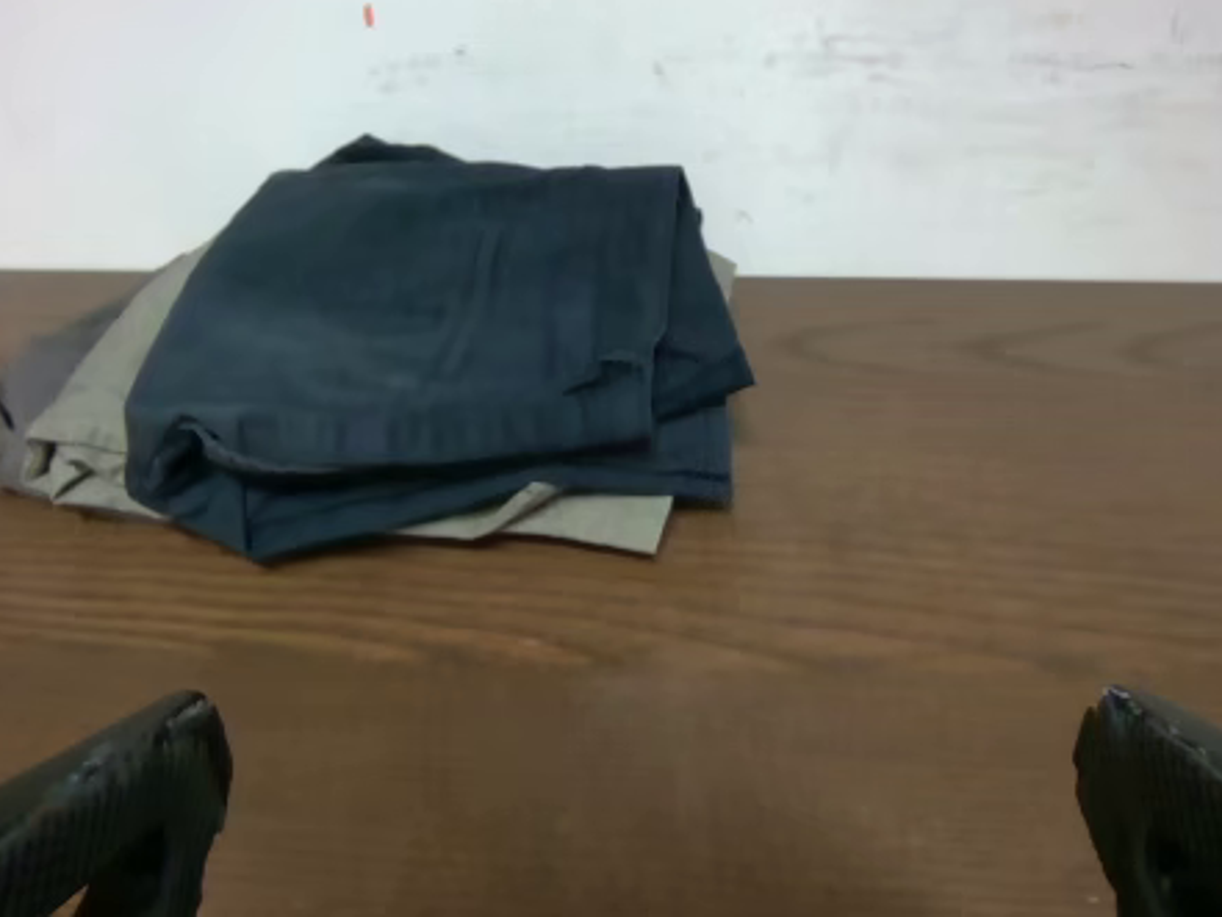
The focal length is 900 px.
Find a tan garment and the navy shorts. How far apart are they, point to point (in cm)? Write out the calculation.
Tan garment: at (95, 419), depth ≈ 39.1 cm
Navy shorts: at (444, 308), depth ≈ 41.1 cm
Gap across the image ≈ 15.7 cm
Depth gap = 41.1 - 39.1 = 2.0 cm
Distance = √(gap across the image² + depth gap²) = √(15.7² + 2.0²) = 15.8 cm
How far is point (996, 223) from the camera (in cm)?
58.6
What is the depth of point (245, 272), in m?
0.418
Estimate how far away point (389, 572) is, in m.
0.360
